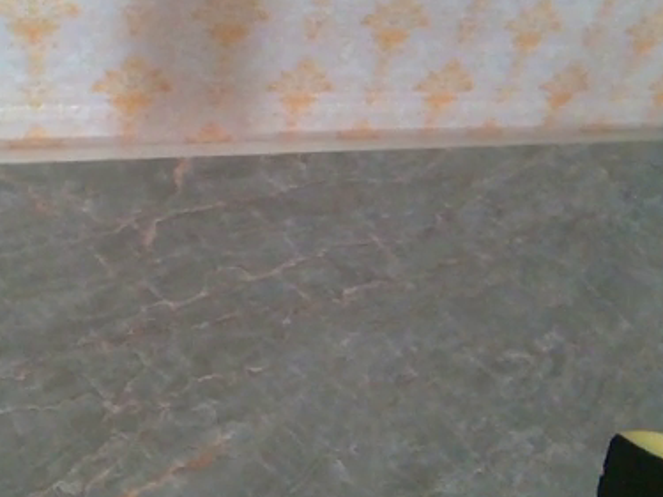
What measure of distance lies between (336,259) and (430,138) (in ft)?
0.708

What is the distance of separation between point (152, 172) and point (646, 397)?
14.49 inches

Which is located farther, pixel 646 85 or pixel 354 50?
pixel 646 85

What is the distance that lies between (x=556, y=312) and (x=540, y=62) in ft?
0.889

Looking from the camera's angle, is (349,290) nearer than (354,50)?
Yes

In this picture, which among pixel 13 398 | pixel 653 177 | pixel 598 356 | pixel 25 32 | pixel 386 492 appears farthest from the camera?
pixel 653 177

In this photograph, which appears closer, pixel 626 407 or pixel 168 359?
pixel 168 359

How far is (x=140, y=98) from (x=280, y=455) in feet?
0.988

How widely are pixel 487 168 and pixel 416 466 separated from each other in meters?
0.317

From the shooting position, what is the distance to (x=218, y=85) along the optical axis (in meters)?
0.548

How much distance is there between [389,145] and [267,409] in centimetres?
30.2

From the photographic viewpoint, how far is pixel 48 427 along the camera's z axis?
13.54 inches

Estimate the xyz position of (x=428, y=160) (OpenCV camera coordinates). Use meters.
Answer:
(0.083, -0.077, 0.615)

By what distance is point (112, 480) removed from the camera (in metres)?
0.335

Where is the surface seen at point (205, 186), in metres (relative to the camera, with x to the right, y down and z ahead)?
(-0.094, -0.047, 0.513)

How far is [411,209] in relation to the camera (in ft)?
1.832

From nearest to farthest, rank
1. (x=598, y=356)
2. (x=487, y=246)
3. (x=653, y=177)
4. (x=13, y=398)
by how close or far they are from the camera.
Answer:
(x=13, y=398)
(x=598, y=356)
(x=487, y=246)
(x=653, y=177)

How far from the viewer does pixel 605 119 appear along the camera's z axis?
0.768m

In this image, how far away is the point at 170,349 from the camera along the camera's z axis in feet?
1.310

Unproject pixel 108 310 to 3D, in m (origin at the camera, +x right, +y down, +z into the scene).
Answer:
(-0.134, 0.037, 0.407)

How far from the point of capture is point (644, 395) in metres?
0.478

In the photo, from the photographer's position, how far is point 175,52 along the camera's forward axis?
20.16 inches

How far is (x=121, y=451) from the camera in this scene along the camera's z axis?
13.64 inches
